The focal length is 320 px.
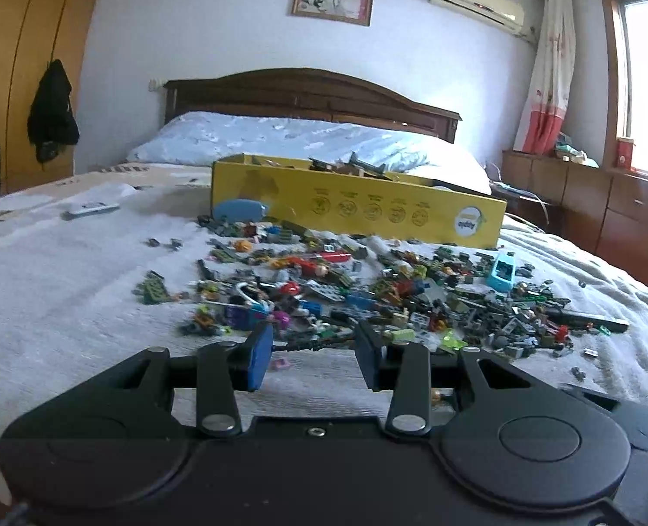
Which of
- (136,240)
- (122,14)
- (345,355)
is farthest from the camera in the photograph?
(122,14)

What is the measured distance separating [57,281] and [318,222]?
365 millimetres

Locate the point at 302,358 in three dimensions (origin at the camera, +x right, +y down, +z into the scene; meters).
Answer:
(-0.014, 0.062, 0.205)

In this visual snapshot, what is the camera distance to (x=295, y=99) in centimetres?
200.8

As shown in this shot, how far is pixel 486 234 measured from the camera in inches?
20.90

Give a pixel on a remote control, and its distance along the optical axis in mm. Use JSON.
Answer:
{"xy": [92, 209], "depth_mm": 439}

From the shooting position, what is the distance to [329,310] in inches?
10.51

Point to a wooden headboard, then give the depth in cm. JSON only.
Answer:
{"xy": [309, 95], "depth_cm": 200.2}

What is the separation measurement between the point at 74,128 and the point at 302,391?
2.625 meters

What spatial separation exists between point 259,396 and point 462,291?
0.250 meters

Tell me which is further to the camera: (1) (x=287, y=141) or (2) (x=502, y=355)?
(1) (x=287, y=141)

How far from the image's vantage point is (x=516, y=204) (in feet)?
4.859

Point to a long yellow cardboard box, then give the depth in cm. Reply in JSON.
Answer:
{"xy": [361, 203], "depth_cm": 48.4}

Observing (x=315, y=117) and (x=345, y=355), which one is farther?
(x=315, y=117)

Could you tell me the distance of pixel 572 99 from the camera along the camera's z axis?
5.485ft

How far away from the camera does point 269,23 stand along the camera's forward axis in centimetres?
181.3

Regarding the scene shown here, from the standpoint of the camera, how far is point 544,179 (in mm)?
1747

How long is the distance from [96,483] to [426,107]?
2448mm

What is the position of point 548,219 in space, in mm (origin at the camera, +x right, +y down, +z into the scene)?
(1243, -230, 1465)

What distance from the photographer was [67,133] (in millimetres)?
1671
